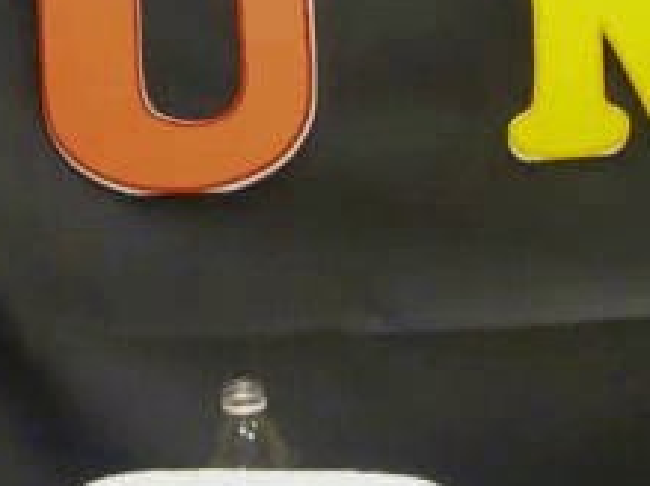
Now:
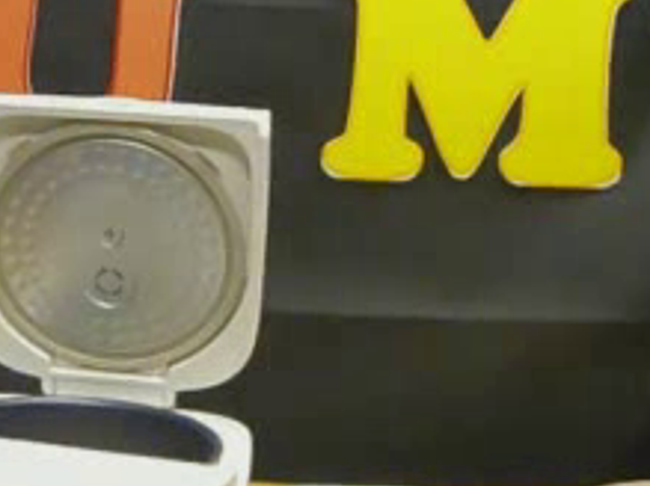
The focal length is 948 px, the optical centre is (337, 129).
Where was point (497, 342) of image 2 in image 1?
out of view
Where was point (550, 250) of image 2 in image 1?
out of view
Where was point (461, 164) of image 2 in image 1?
out of view
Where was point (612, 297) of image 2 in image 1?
out of view
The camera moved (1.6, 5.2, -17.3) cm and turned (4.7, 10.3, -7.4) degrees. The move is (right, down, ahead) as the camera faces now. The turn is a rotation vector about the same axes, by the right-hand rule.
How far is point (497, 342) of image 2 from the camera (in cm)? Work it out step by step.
Same point in image 1: out of view, so can't triangulate
Depth by eye ≈ 96.7 cm
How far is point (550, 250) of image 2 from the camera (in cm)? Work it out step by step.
Same point in image 1: out of view, so can't triangulate
Depth by eye ≈ 97.4 cm
